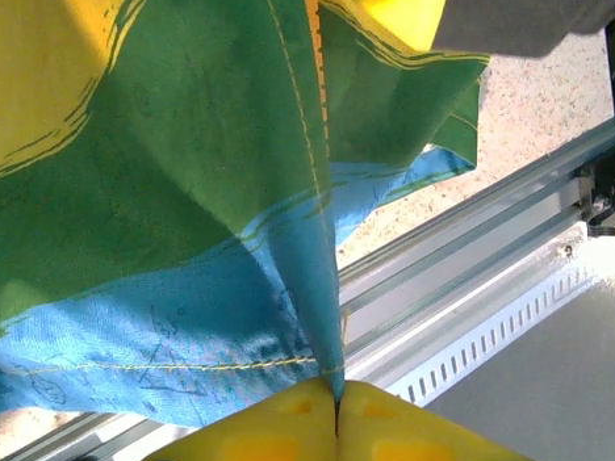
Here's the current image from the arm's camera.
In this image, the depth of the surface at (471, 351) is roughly forty centimetres.
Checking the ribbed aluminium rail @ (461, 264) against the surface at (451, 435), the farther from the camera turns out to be the ribbed aluminium rail @ (461, 264).
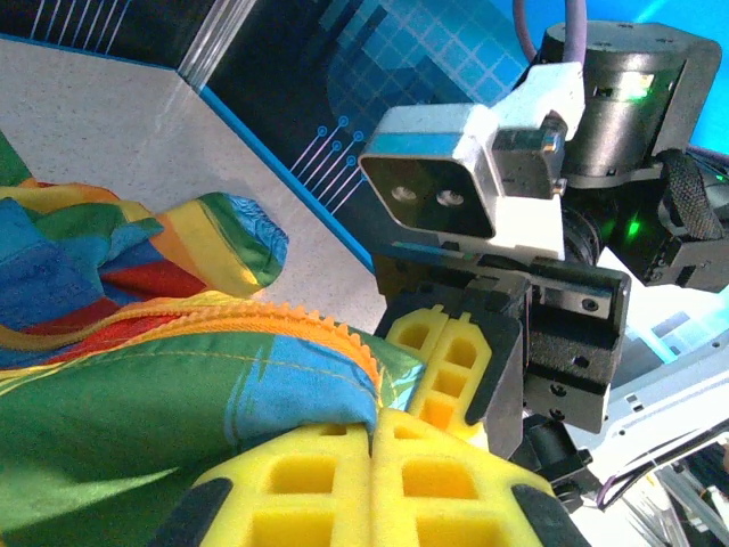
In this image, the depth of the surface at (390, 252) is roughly twenty centimetres.
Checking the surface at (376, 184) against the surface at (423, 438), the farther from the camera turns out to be the surface at (376, 184).
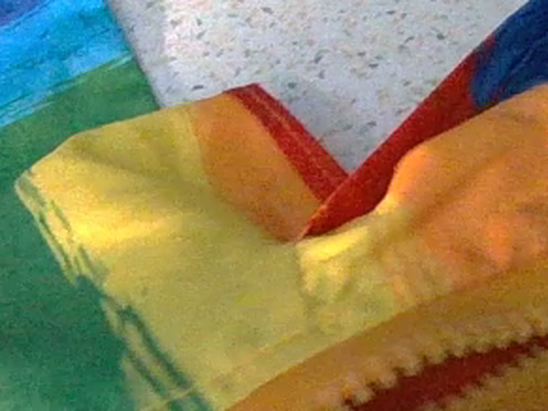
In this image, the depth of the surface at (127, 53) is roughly twenty-nine centimetres.
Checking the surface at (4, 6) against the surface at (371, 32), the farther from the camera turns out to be the surface at (4, 6).
